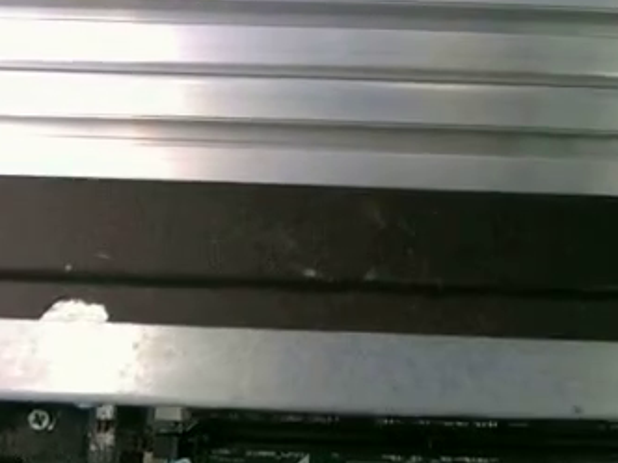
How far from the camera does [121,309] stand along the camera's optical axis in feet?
0.205

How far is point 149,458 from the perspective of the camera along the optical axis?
0.212 metres

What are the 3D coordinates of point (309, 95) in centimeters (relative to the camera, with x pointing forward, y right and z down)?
(24.0, 0.1, -4.4)

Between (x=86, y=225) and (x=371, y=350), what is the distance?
2.5 centimetres

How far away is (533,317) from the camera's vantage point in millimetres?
59

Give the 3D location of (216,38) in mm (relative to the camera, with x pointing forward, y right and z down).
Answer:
(242, -29, -63)

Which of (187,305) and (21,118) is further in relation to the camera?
(21,118)

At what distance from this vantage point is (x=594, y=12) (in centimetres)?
22.8

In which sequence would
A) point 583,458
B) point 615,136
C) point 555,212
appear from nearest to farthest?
point 555,212
point 583,458
point 615,136

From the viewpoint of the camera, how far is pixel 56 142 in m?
0.248

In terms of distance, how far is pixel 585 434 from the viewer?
0.199 m

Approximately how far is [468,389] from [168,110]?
0.200m

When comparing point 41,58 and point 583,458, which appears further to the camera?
point 41,58

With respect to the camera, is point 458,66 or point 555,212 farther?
point 458,66

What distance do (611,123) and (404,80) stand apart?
0.068m

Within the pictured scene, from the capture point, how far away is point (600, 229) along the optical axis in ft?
0.189

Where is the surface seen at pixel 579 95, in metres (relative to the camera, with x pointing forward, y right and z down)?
(0.231, 0.088, -0.044)

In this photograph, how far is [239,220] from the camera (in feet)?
0.200

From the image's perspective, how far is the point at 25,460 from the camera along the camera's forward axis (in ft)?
0.710

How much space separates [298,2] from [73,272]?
19.3 cm

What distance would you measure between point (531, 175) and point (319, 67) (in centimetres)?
7.7

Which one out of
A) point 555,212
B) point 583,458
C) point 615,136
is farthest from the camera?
point 615,136

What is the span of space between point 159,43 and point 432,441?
0.494 ft
